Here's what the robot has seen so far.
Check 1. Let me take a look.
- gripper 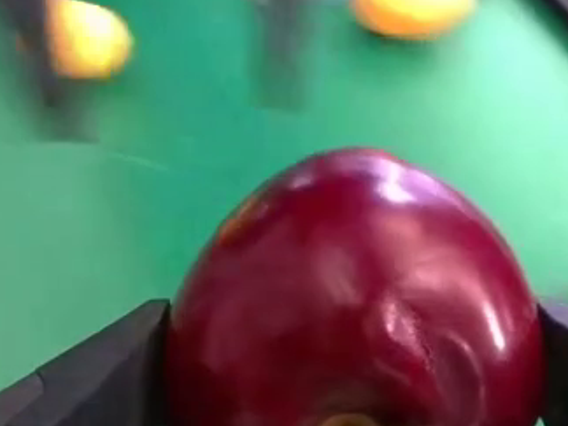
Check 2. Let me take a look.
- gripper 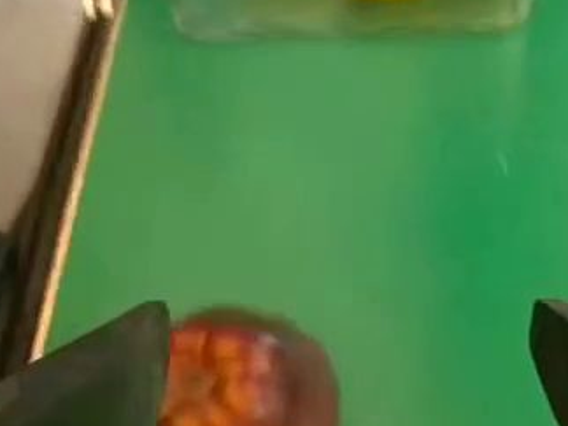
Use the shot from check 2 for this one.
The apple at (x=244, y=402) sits 0.16 m from the camera.
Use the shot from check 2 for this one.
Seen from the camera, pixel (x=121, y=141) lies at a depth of 0.32 m.
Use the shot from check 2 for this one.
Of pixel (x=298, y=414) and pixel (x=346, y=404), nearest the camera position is pixel (x=298, y=414).
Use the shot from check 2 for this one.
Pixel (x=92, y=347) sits 0.08 m from the camera.
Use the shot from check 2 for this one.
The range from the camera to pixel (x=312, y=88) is 0.33 m.
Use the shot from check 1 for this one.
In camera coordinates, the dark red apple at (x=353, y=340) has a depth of 0.08 m.
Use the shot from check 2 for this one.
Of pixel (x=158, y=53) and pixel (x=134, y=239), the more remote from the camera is pixel (x=158, y=53).
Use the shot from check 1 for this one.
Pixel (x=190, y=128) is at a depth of 0.37 m.
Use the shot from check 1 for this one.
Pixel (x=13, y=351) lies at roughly 0.28 m from the camera.
